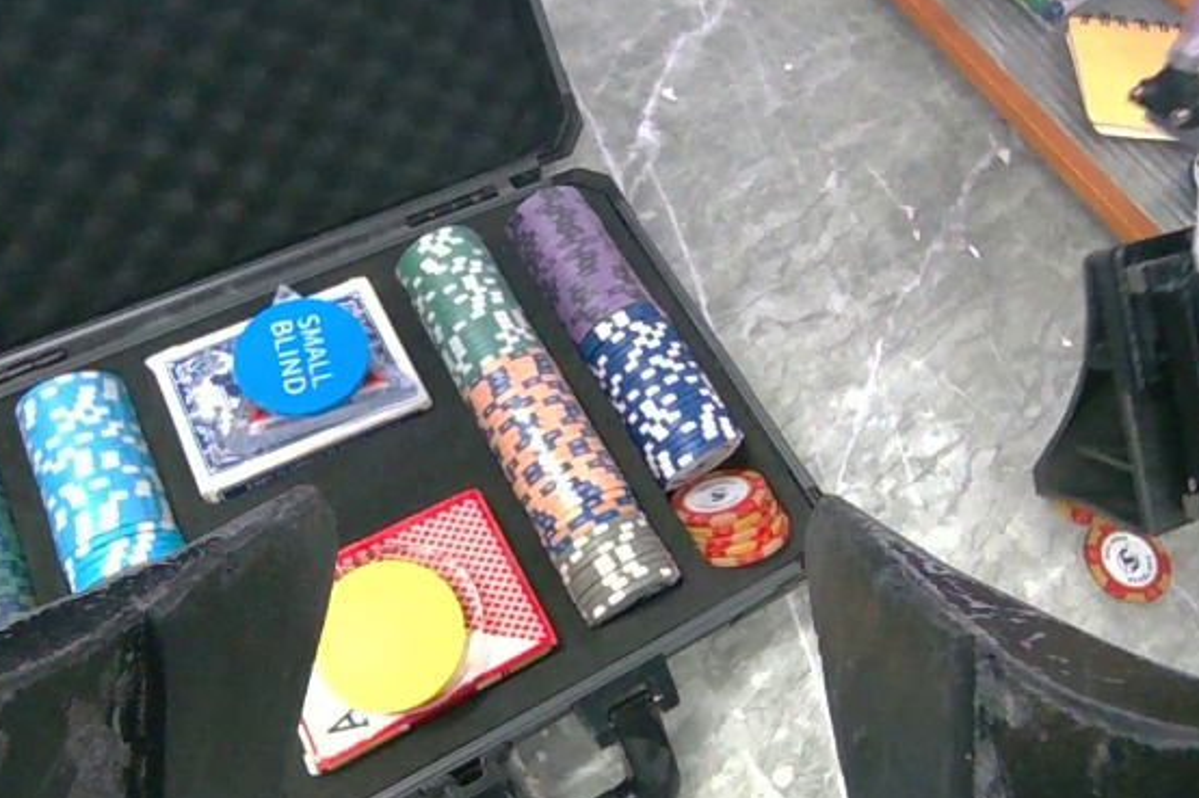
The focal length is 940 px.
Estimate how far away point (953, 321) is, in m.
0.477
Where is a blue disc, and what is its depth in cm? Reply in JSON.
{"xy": [299, 355], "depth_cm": 35.0}
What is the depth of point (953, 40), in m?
0.536
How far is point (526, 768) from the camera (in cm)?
36.3
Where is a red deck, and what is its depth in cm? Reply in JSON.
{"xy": [481, 569], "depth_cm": 33.5}
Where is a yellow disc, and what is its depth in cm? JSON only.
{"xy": [390, 636], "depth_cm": 30.7}
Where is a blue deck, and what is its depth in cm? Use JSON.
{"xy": [200, 407], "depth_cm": 35.4}
